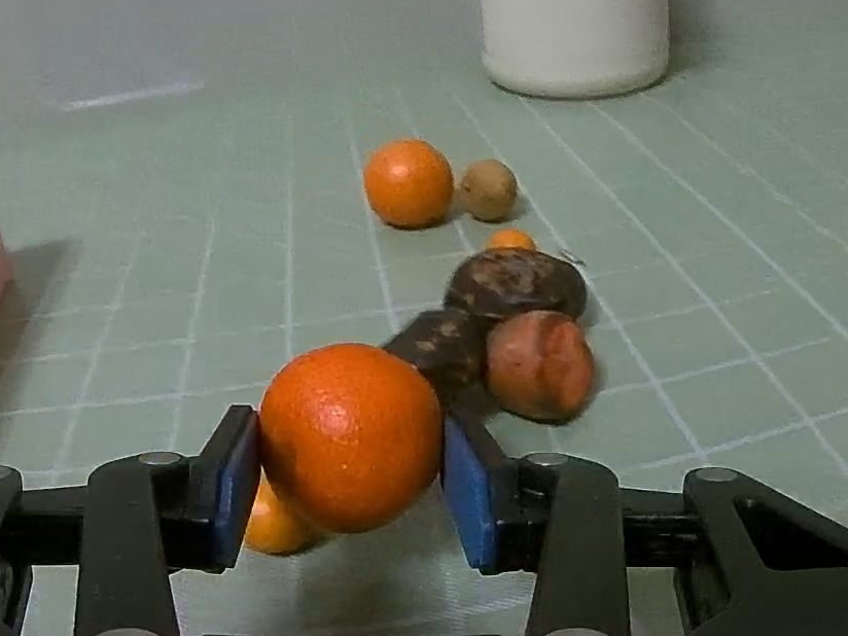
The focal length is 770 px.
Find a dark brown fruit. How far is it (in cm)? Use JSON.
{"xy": [498, 284], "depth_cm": 24.1}
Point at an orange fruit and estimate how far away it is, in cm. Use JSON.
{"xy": [350, 419], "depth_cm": 13.8}
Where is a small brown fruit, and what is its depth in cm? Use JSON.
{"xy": [538, 377], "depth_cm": 20.4}
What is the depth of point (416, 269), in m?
0.312
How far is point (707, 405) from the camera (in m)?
0.209
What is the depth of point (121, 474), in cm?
9.8
